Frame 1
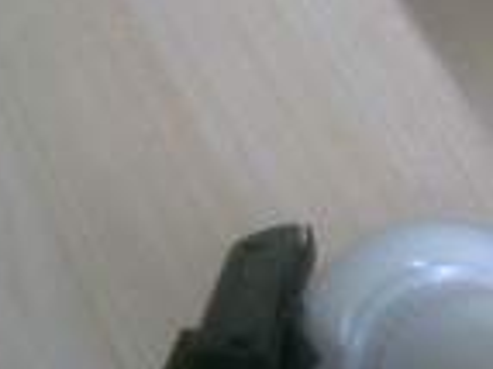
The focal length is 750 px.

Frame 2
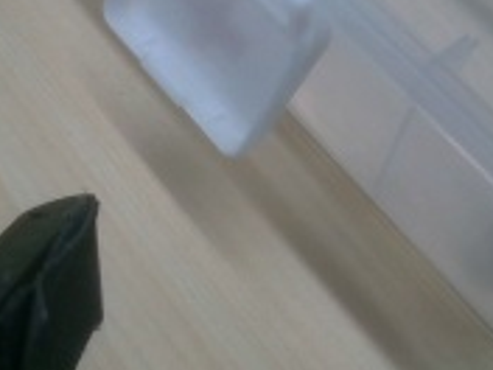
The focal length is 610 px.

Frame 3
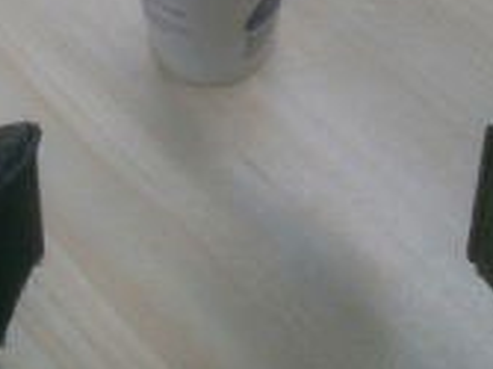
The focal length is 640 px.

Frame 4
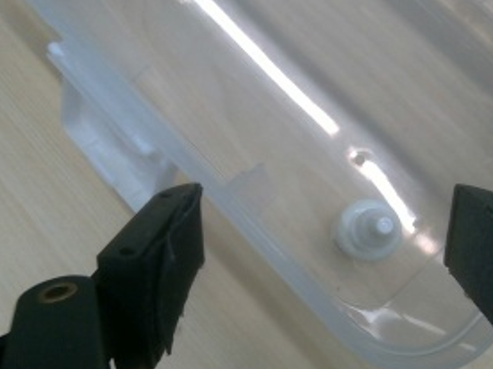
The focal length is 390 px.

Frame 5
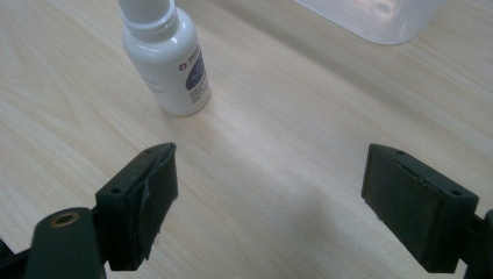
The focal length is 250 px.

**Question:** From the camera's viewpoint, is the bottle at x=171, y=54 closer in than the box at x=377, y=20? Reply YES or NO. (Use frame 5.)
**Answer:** YES

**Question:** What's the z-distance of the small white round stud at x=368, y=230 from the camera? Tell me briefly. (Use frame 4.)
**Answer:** Roughly 0.224 meters from the viewpoint.

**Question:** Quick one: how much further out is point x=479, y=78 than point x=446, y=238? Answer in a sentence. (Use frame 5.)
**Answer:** The gap is 0.087 meters.

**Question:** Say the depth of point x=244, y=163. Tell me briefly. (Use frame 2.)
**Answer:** 0.231 meters, roughly.

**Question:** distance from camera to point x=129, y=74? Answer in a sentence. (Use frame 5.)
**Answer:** The camera is 0.151 meters from point x=129, y=74.

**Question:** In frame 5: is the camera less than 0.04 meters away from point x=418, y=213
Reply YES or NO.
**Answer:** NO

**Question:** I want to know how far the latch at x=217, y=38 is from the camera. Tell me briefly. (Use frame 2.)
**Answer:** Approximately 0.177 meters.

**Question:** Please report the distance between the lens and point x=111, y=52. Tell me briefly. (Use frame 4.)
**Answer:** About 0.266 meters.

